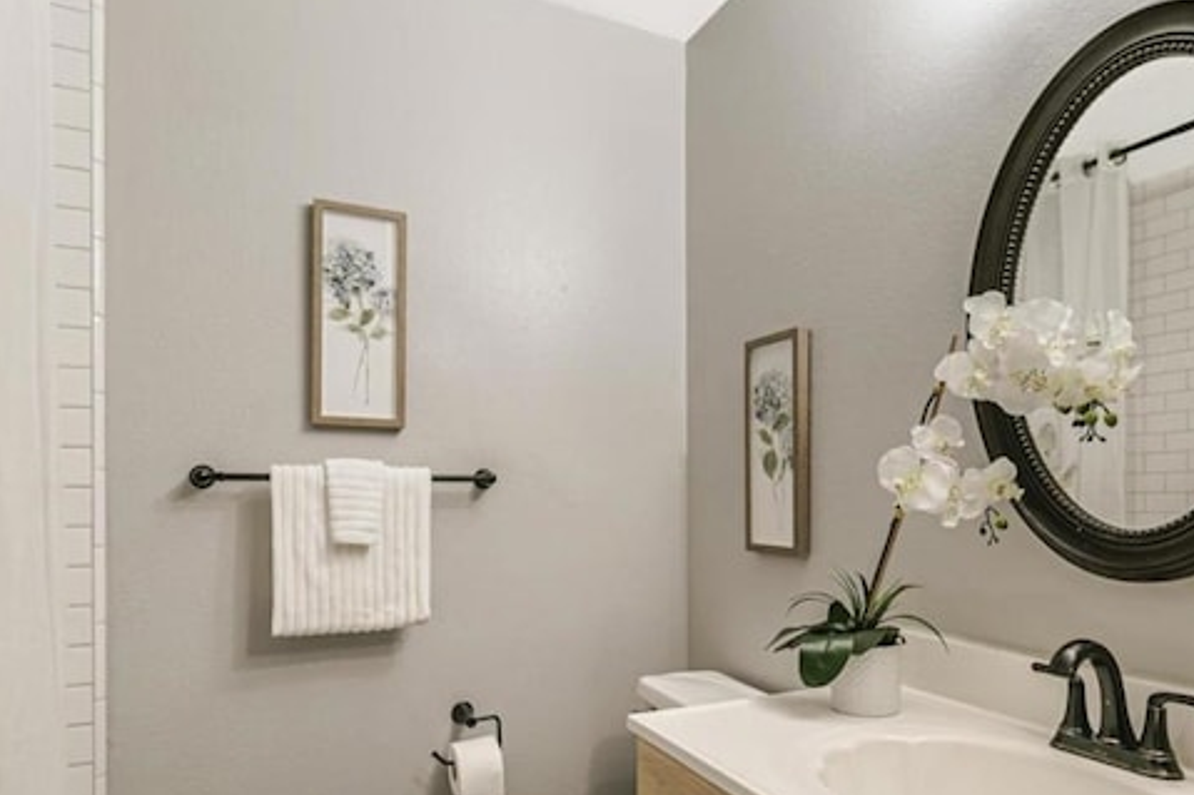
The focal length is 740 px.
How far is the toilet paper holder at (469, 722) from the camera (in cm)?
184.9
